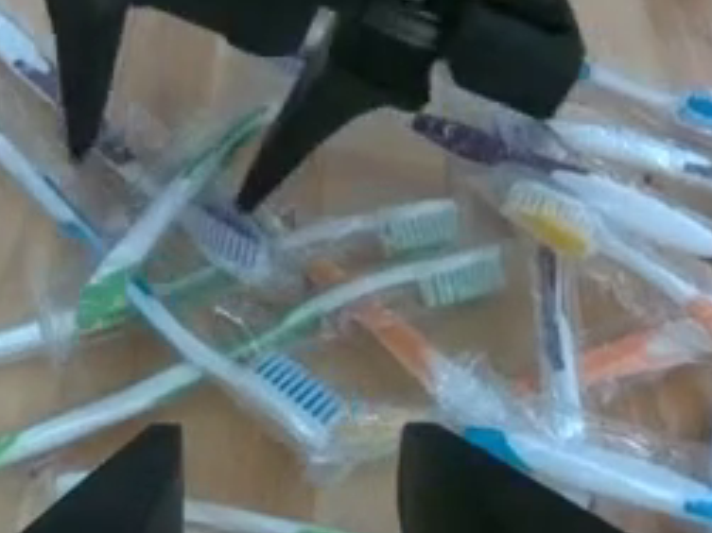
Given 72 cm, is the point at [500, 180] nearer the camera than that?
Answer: Yes.
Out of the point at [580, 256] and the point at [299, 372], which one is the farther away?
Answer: The point at [580, 256].
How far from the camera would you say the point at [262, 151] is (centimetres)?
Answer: Approx. 27.5 cm.
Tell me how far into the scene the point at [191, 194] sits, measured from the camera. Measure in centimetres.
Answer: Approx. 30.1 cm.
